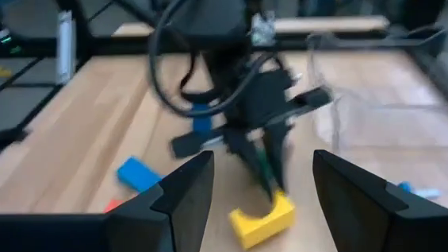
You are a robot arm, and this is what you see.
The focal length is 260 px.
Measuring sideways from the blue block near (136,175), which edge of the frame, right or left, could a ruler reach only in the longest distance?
Right
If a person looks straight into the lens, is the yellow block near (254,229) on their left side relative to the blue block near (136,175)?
Yes
